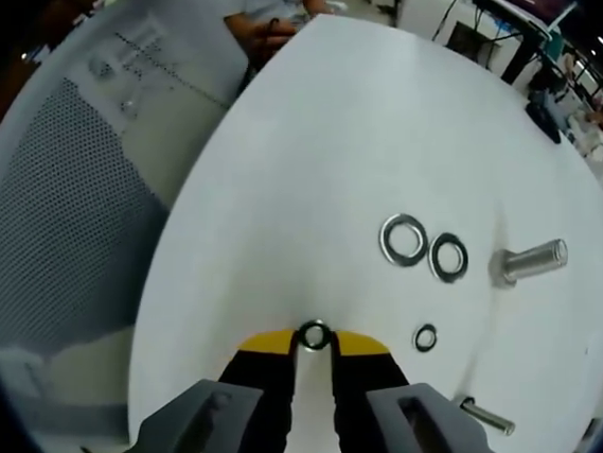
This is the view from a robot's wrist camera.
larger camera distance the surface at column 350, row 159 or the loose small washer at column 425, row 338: the surface at column 350, row 159
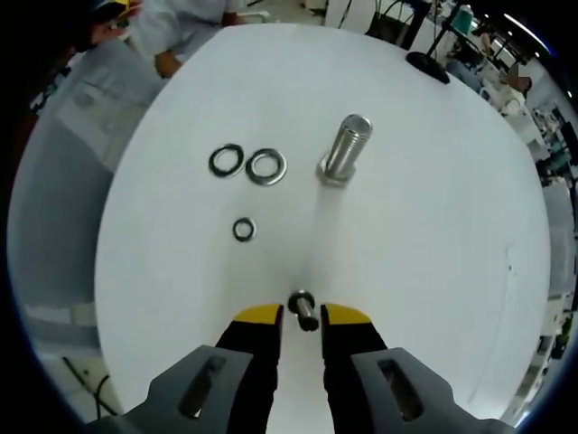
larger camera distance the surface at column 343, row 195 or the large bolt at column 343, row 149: the surface at column 343, row 195
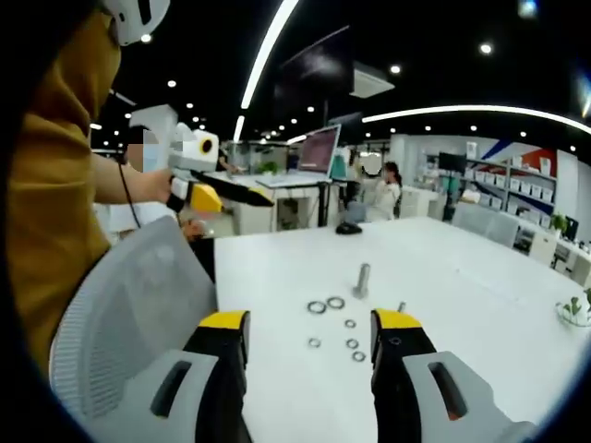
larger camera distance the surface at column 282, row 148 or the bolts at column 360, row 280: the surface at column 282, row 148
